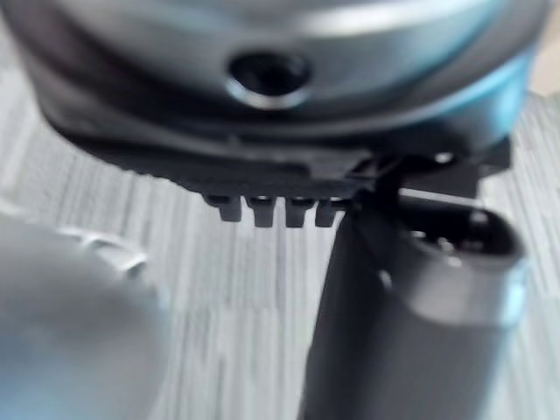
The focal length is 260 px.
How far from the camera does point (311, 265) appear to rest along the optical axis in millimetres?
616

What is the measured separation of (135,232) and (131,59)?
0.536 meters

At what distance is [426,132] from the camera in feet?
0.168

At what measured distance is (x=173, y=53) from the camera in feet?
0.147

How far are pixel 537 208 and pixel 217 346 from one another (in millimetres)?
1141

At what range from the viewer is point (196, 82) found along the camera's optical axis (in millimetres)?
47

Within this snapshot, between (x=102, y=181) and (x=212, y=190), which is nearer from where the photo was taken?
(x=212, y=190)

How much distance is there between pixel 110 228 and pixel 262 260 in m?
0.298

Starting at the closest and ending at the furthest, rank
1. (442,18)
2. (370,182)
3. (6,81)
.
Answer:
(442,18), (370,182), (6,81)

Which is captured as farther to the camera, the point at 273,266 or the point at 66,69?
the point at 273,266

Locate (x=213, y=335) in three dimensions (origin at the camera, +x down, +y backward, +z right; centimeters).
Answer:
(22.6, -52.9, -15.7)

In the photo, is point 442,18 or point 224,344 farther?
point 224,344

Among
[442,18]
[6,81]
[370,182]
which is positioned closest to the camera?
[442,18]

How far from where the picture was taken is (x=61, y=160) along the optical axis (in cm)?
47.8

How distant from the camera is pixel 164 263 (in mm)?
514

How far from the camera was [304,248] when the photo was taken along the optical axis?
0.616 metres

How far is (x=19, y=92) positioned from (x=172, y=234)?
379 mm

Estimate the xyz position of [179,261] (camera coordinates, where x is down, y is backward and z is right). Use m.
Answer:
(0.074, -0.524, -0.225)

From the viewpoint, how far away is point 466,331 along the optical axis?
0.150ft

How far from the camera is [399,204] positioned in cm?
5.5

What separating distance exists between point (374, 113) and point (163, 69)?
0.130 ft

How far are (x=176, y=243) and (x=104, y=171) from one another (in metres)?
0.191

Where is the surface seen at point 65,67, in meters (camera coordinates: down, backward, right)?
(-0.028, -0.045, -0.040)
